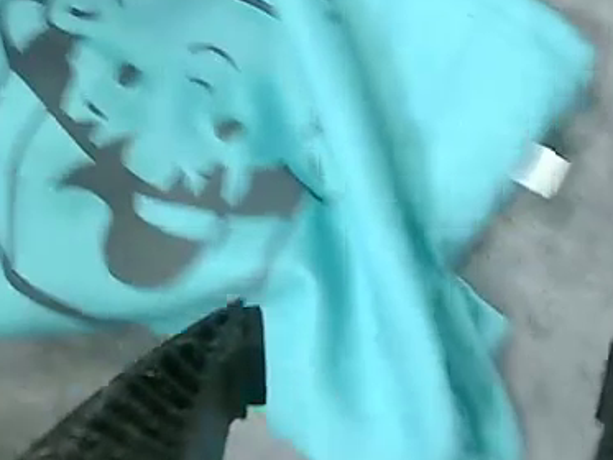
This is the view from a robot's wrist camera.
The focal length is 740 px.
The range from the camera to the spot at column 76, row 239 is 25.6 centimetres.
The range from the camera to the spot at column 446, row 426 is 24.1 centimetres.
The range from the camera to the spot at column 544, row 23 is 25.0 centimetres.
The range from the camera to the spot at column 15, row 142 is 25.5 centimetres.
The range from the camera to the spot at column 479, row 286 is 26.0 centimetres.
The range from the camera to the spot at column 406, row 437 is 24.4 centimetres.
